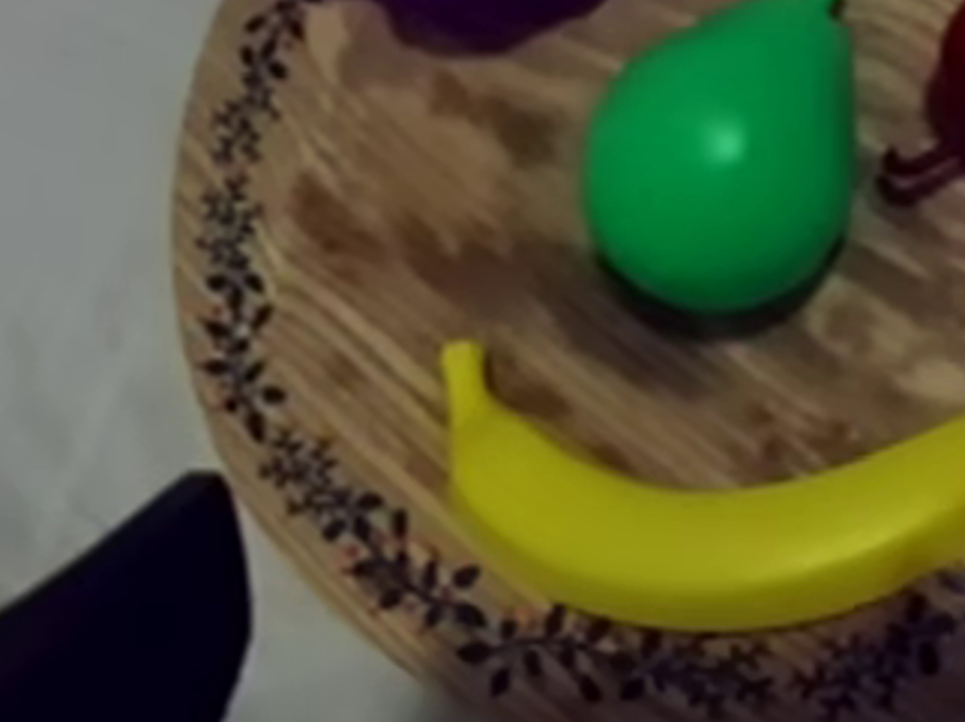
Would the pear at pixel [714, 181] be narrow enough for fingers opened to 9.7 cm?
yes
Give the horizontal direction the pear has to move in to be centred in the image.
left
